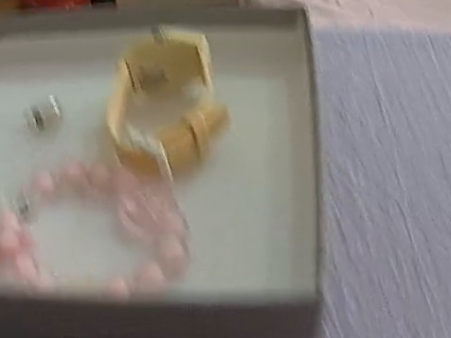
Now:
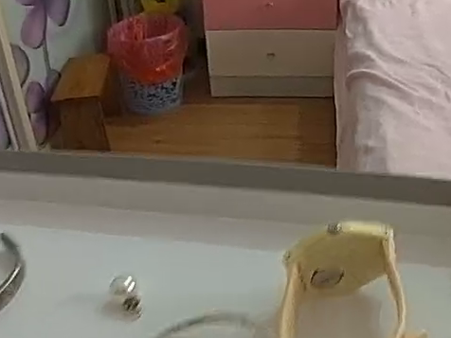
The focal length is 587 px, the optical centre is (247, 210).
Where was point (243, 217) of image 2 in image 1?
[95, 55]
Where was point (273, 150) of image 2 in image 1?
hidden
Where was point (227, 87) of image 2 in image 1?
hidden
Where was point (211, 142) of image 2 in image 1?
hidden
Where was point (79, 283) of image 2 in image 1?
out of view
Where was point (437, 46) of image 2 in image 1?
out of view
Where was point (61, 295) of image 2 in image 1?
out of view
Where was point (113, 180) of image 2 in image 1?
out of view
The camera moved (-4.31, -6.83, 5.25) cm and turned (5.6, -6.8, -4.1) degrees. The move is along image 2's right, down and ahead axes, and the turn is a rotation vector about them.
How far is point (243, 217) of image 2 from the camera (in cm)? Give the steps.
Match in image 1: (95, 55)
Lens distortion: too large to triangulate
Estimated depth ~ 29.8 cm
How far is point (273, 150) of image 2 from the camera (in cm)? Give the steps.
Match in image 1: hidden, so can't triangulate
Estimated depth ~ 170.8 cm
